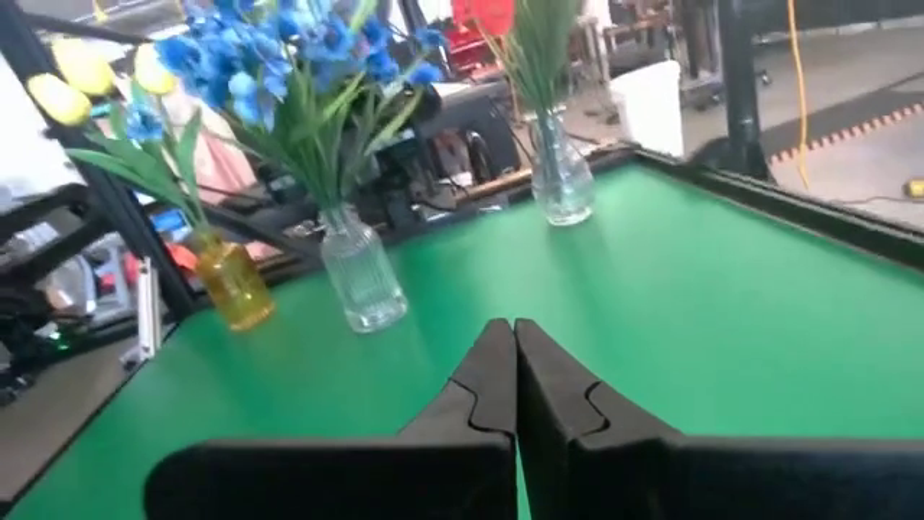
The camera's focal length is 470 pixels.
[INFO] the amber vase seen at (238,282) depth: 0.575 meters.
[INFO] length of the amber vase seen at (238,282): 0.129 meters.
